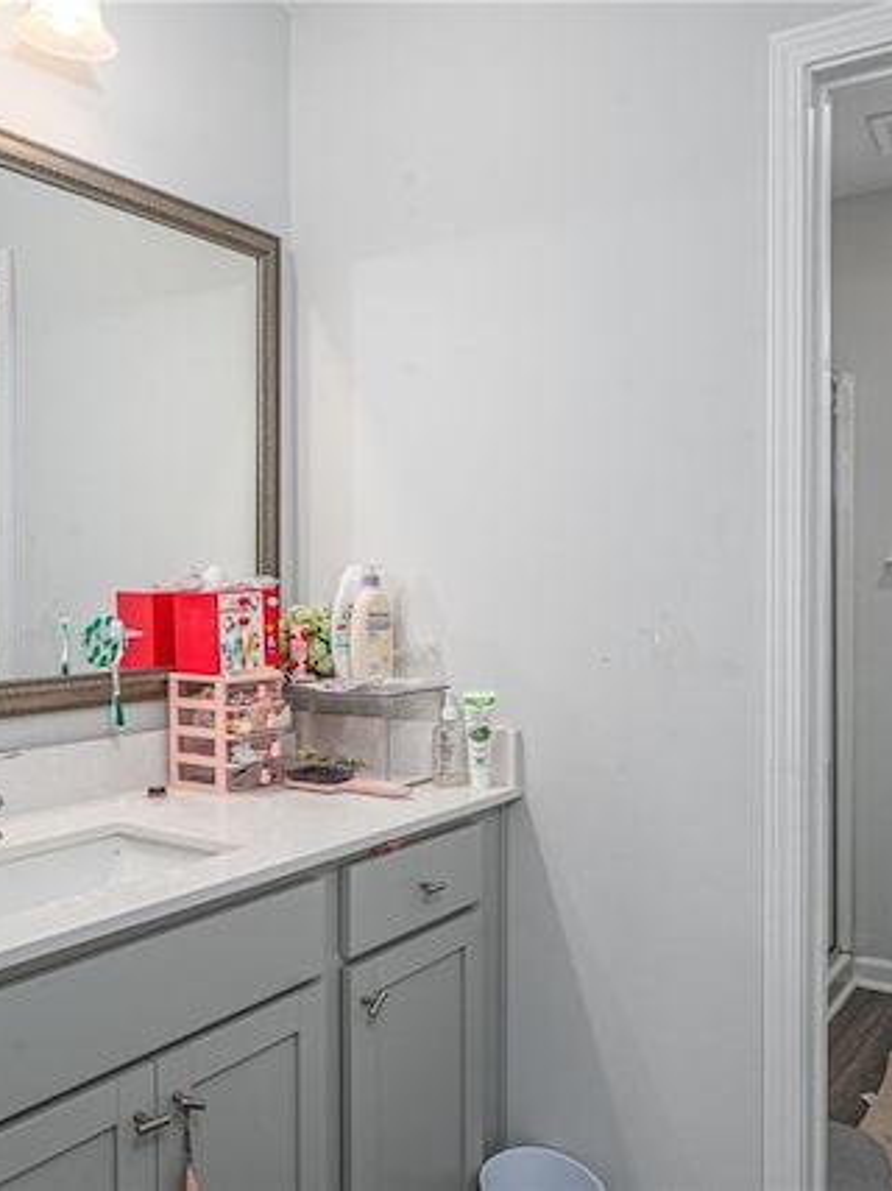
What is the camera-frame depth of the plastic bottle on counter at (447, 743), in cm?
188.4
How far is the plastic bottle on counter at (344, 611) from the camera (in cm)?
194.6
